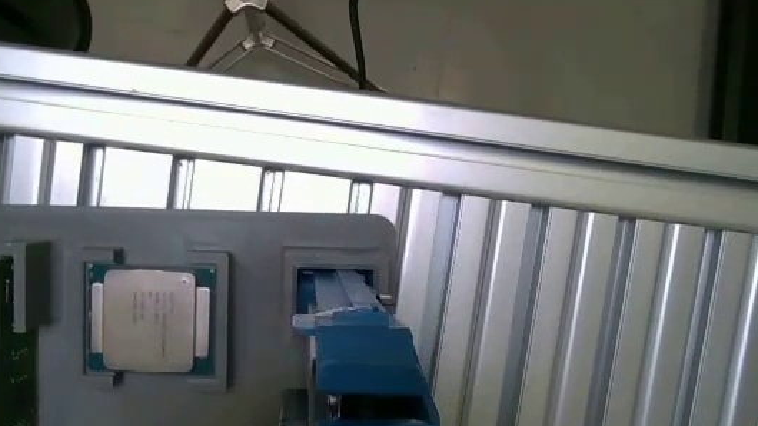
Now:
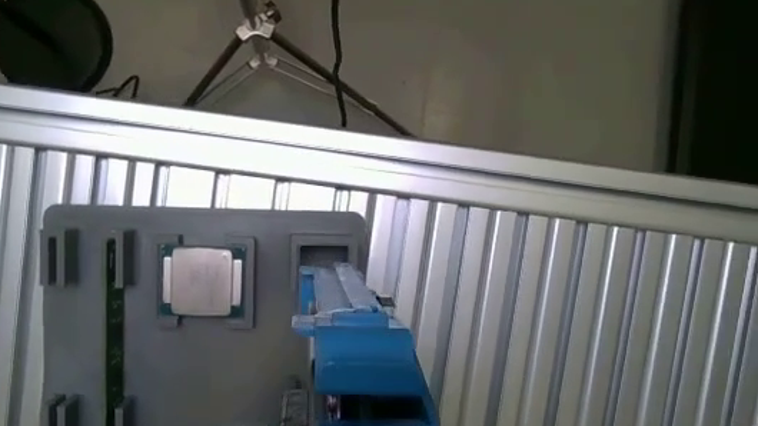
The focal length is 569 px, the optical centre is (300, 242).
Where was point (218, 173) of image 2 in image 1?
[177, 158]
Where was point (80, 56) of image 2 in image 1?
[55, 37]
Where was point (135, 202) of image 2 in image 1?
[55, 200]
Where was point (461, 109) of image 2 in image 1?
[478, 98]
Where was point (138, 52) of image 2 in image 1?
[119, 34]
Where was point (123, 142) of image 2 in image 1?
[37, 111]
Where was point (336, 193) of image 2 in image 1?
[352, 188]
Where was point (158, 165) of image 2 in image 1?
[89, 145]
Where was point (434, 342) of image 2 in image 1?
[493, 405]
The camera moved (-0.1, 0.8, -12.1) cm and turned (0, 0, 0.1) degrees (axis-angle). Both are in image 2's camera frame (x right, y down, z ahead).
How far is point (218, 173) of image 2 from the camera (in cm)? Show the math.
In image 1: (177, 158)
Lens distortion: small
With the camera's turn undone = (177, 158) rotated by (0, 0, -0.1) degrees = (177, 158)
Parallax in x = 177 − 218 = -41 px
Pixels from centre = 177 − 300 = -123 px
Depth = (focal length × move right − pixels from centre × move ahead) / parallax = (569 × (-0.1) − (-123) × (-12.1)) / (-41) = (-56.9 − 1488.3) / (-41) = -1545.2 / (-41) = 37.7 cm
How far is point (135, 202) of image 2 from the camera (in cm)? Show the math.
In image 1: (55, 200)
Lens distortion: small
With the camera's turn undone = (55, 200) rotated by (0, 0, -0.1) degrees = (55, 200)
Parallax in x = 55 − 135 = -80 px
Pixels from centre = 55 − 300 = -245 px
Depth = (focal length × move right − pixels from centre × move ahead) / parallax = (569 × (-0.1) − (-245) × (-12.1)) / (-80) = (-56.9 − 2964.5) / (-80) = -3021.4 / (-80) = 37.8 cm
